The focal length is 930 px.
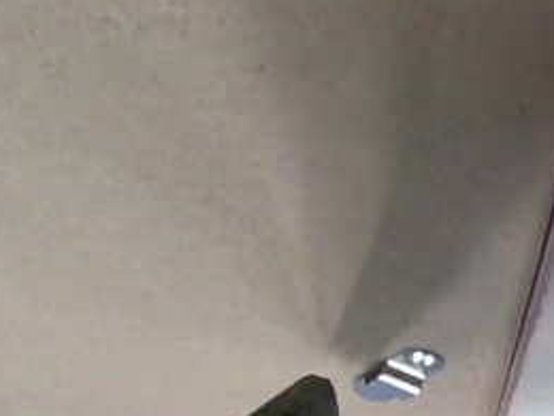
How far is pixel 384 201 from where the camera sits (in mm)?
122

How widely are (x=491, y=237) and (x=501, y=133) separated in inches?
0.82

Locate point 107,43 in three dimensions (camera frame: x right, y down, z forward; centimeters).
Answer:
(-1.8, -1.8, 11.3)

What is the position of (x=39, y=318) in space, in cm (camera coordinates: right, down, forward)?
(-4.1, 2.0, 18.2)

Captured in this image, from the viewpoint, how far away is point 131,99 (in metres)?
0.12

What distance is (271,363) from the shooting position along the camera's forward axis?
0.17 meters

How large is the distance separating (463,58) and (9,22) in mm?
51

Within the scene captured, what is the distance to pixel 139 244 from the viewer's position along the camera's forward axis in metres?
0.15

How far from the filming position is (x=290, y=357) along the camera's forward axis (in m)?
0.17

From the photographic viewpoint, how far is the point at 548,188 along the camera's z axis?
110mm

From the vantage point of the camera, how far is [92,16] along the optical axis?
110mm

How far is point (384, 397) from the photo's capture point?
168 mm

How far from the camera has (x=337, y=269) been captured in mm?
139

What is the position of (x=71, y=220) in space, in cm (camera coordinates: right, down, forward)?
(-2.9, 0.2, 14.8)
